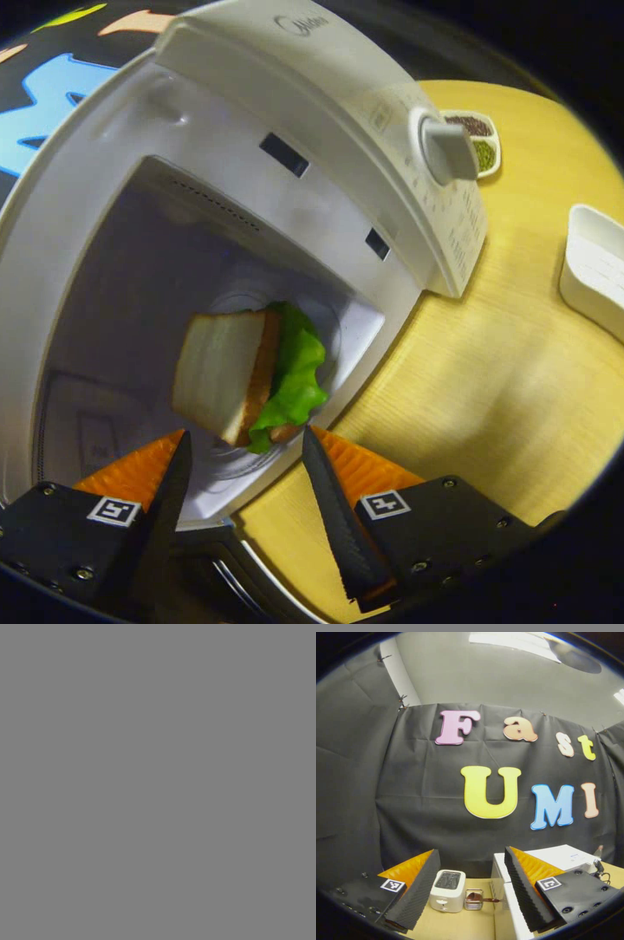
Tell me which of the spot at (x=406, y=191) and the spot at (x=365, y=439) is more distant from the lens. the spot at (x=365, y=439)
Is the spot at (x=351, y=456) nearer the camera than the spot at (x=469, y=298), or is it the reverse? the spot at (x=351, y=456)
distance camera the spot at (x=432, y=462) about 16.1 cm
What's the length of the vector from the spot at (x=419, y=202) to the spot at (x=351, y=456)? about 12.6 cm
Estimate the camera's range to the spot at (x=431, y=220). about 11.6 cm
